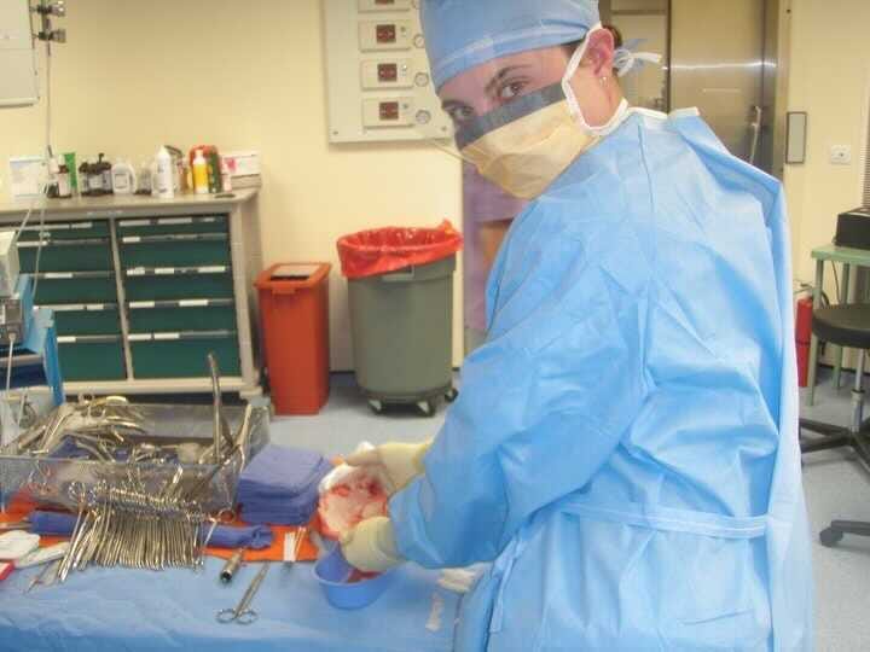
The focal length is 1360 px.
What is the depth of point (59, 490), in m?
3.21
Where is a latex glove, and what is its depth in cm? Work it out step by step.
Location: (393, 463)
Endpoints: (344, 463), (422, 460)
Size in pixels = sqrt((422 - 344)**2 + (463 - 460)**2) = 78 px
Physical size ~ 17.4 cm
Distance from the camera = focal length * physical size / size in pixels = 1360 * 17.4 / 78 = 303.4 cm
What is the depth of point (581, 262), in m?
2.43
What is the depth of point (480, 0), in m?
2.61
